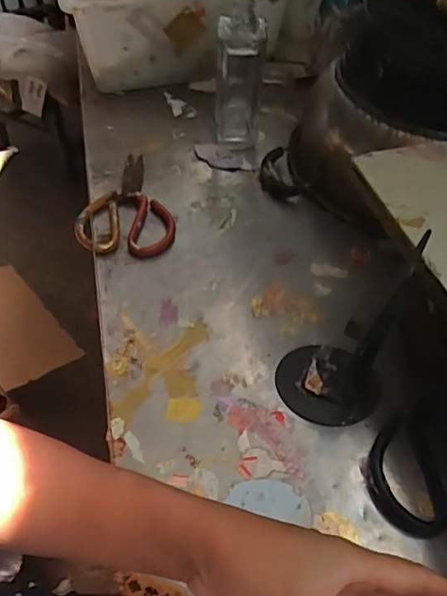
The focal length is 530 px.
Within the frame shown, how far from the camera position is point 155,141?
2.572ft

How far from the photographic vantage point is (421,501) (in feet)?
1.40

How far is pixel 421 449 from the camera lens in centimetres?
45.1

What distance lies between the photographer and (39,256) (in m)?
1.38

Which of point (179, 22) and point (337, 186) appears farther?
point (179, 22)

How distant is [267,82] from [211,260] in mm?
337

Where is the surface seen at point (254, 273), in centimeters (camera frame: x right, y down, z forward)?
(3.4, -2.6, 61.2)

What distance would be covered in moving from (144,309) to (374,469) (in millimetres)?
270

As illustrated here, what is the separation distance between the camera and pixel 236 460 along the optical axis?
0.44 metres

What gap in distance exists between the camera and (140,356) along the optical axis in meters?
0.51

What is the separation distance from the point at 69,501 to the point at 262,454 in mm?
192

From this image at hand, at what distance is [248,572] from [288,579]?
0.77 inches

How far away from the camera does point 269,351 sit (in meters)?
0.52

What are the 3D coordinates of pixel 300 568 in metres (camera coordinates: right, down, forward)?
(0.038, 0.135, 0.258)

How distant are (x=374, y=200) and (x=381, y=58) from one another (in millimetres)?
209

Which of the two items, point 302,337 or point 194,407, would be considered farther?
point 302,337

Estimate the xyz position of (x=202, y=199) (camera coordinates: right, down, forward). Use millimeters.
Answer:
(-30, -126, 704)

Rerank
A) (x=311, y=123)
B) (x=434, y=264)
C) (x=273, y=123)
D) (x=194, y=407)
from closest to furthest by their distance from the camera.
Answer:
(x=434, y=264)
(x=194, y=407)
(x=311, y=123)
(x=273, y=123)

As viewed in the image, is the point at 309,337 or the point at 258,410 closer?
the point at 258,410

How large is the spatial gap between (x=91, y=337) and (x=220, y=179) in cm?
78.7

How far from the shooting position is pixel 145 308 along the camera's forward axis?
55.5 centimetres

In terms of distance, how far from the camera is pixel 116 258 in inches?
23.77

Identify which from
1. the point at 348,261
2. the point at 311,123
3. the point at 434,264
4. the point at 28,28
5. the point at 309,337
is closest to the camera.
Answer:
the point at 434,264
